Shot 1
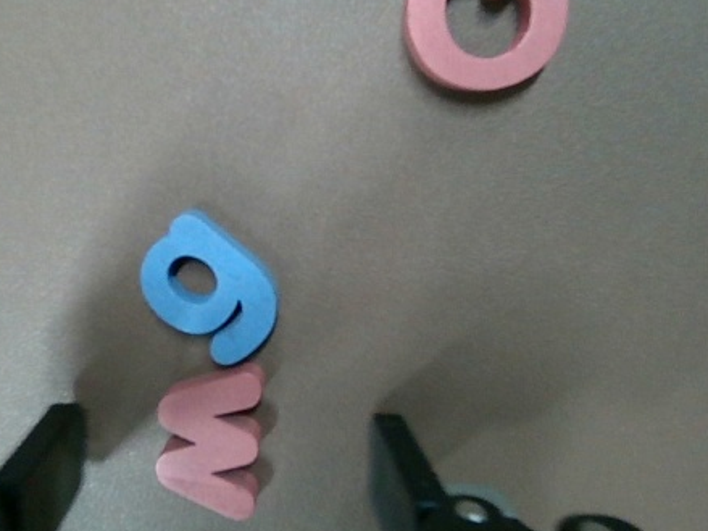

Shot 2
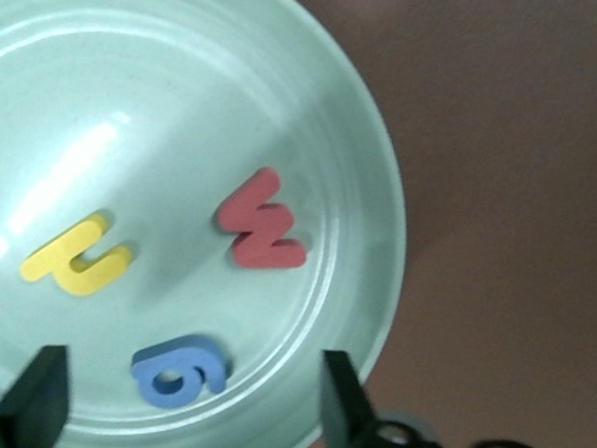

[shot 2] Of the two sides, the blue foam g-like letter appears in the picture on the left.
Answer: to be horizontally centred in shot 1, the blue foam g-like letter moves right.
